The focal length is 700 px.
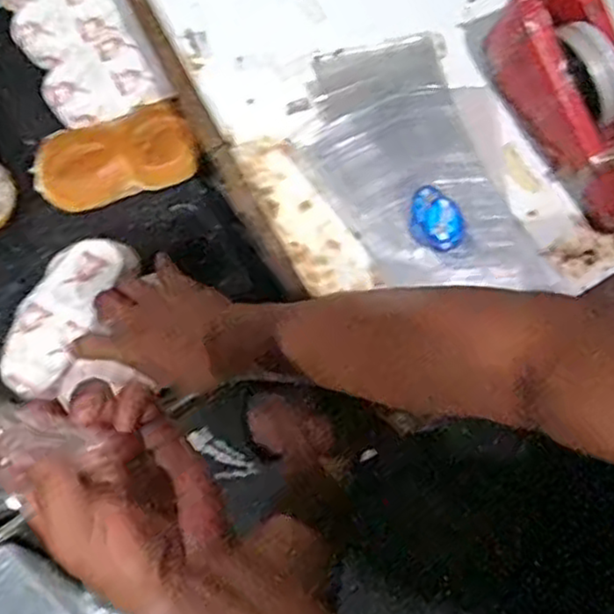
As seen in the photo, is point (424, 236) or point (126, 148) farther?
point (126, 148)

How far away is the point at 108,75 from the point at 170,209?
0.142 m

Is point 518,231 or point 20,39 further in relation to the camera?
point 20,39

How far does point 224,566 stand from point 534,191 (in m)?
0.376

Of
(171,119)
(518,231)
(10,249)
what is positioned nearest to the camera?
(518,231)

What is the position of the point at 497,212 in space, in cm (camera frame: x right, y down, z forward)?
(16.1, -8.1, 57.4)

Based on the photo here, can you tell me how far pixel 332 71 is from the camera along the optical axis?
60.8 cm

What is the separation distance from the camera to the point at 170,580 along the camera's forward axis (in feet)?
1.237

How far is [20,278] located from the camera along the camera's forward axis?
753 mm

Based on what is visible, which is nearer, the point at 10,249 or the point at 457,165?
the point at 457,165

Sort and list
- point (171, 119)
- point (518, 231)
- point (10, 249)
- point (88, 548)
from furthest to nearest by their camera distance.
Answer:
point (10, 249) → point (171, 119) → point (518, 231) → point (88, 548)

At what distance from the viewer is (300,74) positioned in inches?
23.83

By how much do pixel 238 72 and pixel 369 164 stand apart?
0.142 metres

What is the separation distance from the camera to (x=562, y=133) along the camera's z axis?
0.541 metres

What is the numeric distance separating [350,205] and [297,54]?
0.150 m

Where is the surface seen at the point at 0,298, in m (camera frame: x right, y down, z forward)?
(-0.293, -0.016, 0.744)

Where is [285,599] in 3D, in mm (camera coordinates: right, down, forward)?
(-8, 147, 398)

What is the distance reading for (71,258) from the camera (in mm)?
675

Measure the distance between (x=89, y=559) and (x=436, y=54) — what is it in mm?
472

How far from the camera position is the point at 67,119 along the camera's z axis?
715mm

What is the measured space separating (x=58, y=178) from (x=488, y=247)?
0.405 m

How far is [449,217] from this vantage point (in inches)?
22.70

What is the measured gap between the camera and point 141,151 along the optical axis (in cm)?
67.9
